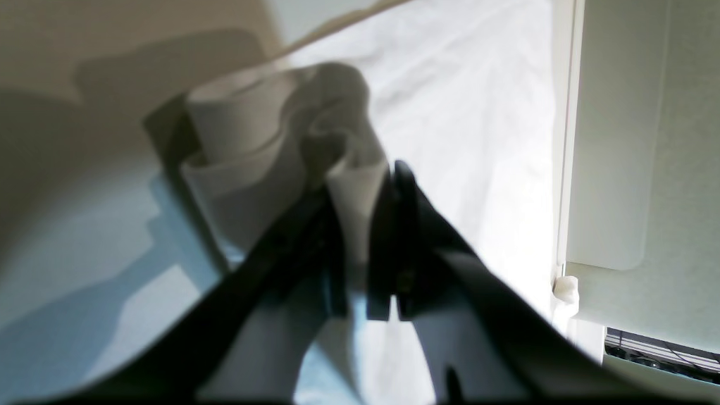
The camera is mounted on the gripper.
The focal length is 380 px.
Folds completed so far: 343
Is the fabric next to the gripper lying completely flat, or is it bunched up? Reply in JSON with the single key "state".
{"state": "bunched up"}
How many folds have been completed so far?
So far, 343 folds have been completed.
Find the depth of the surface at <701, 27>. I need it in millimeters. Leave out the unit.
451
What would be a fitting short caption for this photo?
A dark gripper reaches into a bunched piece of pale cloth on a flat surface.
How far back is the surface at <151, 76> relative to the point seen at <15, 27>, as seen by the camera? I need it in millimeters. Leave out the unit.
23
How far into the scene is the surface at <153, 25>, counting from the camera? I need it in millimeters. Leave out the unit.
106
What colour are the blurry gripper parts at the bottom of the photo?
The gripper parts are black.
